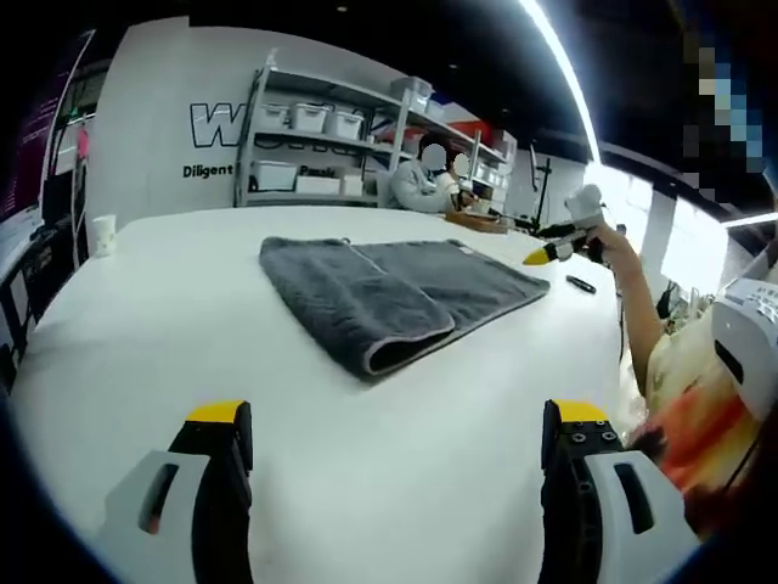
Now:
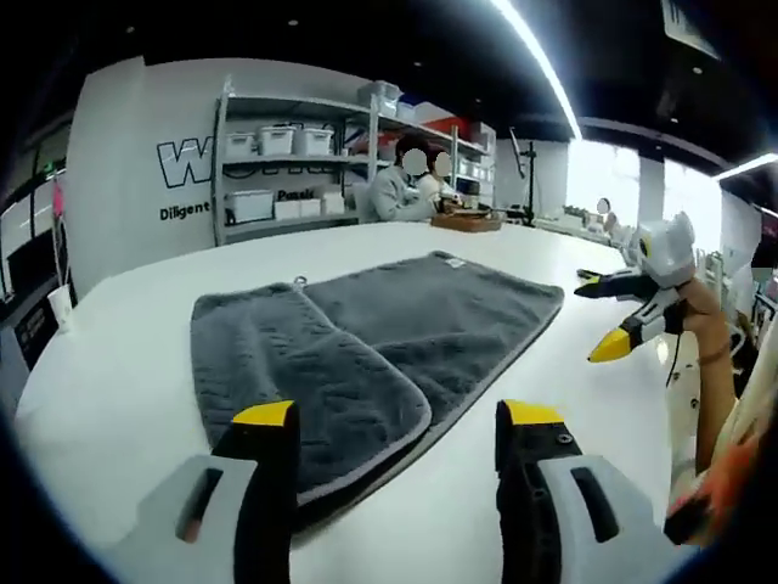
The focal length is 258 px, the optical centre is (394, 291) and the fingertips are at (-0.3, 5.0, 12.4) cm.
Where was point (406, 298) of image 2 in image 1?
[430, 265]
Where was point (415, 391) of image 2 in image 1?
[444, 311]
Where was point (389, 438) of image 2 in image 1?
[432, 327]
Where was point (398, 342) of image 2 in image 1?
[430, 286]
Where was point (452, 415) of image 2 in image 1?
[465, 328]
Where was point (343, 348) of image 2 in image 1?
[396, 281]
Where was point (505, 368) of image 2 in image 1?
[500, 314]
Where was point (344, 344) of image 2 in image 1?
[396, 279]
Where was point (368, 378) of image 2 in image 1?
[415, 299]
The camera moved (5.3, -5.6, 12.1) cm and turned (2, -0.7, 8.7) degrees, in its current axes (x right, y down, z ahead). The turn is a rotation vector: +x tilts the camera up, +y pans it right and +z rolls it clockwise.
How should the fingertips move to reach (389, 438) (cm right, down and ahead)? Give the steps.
In image 1: (432, 327)
Lens distortion: too large to triangulate
Depth: about 15.3 cm
Right of the camera: about -0.3 cm
Down from the camera: about 9.9 cm
Offset = (right, down, depth) - fingertips = (-0.3, 9.9, 15.3) - (-0.3, 5.0, 12.4) = (0.0, 4.9, 2.9) cm
Between the fingers? no
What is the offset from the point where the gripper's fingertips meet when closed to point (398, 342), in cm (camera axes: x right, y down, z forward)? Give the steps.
In image 1: (430, 286)
Lens distortion: small
Without the rotation = (430, 286) rotated by (-2, 0.7, -8.7) degrees = (433, 289)
Parallax in y = 289 - 342 = -53 px
Pixels from centre = 289 - 291 = -2 px
Depth = (focal length * move down - pixels from centre * move ahead) / parallax = (258 * (-5.6) - (-2) * 12.1) / (-53) = (-1444.8 - (-24.2)) / (-53) = -1420.6 / (-53) = 26.8 cm
Right of the camera = (x - centre x) * depth / focal length = (398 - 394) * 26.8 / 258 = 0.4 cm
Down from the camera = (y - centre y) * depth / focal length = (342 - 291) * 26.8 / 258 = 5.3 cm
Offset = (right, down, depth) - fingertips = (0.4, 5.3, 26.8) - (-0.3, 5.0, 12.4) = (0.7, 0.3, 14.4) cm
Between the fingers? no
